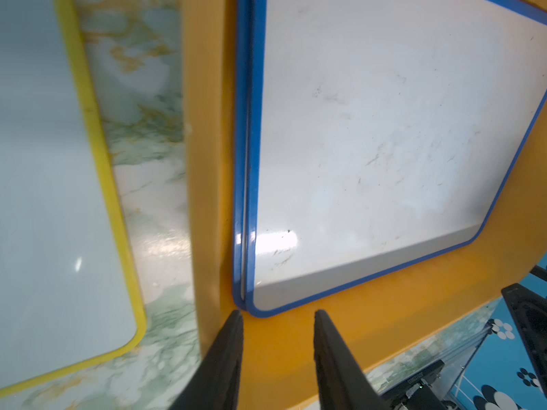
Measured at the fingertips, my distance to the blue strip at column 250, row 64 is 10.8 cm.
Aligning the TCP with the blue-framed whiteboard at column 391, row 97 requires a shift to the right.
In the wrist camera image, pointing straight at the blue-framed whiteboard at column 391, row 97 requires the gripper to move up.
